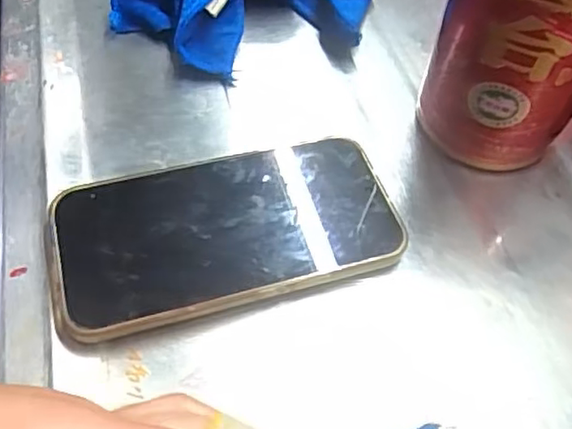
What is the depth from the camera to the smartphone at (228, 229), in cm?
30.2
